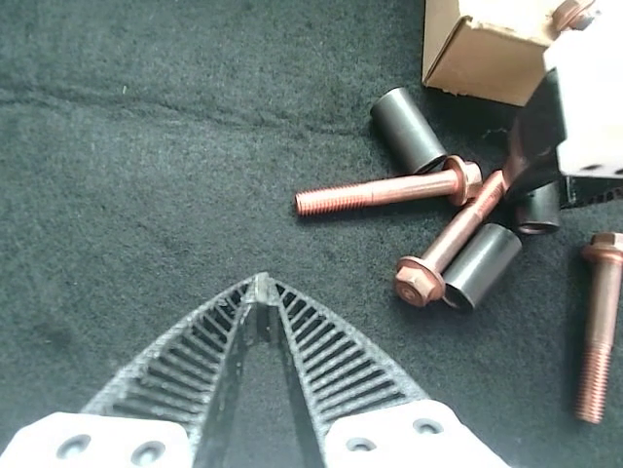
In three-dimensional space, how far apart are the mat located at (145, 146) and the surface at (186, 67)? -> approx. 1.6 in
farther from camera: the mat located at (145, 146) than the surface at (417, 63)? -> no
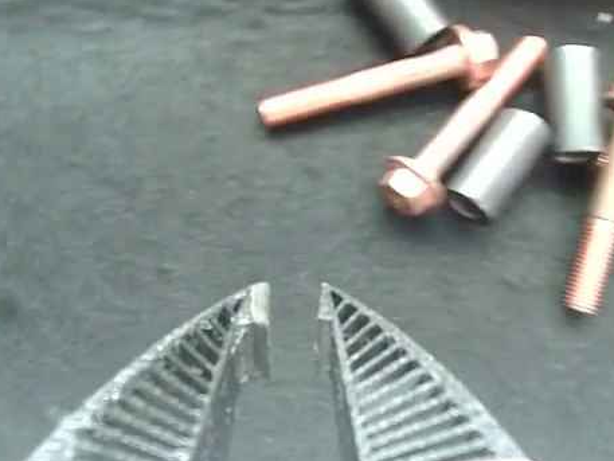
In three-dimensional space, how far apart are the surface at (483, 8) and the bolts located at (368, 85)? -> approx. 2.1 in
